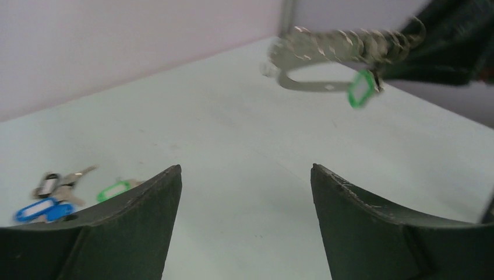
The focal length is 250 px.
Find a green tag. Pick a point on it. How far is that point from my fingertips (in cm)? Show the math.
Where the fingertips would meet: pixel (246, 172), depth ≈ 14.9 cm
Green tag: pixel (360, 90), depth ≈ 22.4 cm
Forward = object depth - fingertip depth = 22.4 - 14.9 = 7.5 cm
Right of the fingertips ≈ 10.2 cm
Down from the fingertips ≈ -6.3 cm
Total distance = √(forward² + right² + down²) = √(7.5² + 10.2² + (-6.3)²) = 14.1 cm
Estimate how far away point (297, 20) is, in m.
0.853
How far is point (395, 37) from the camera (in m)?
0.201
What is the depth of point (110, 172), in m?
0.411
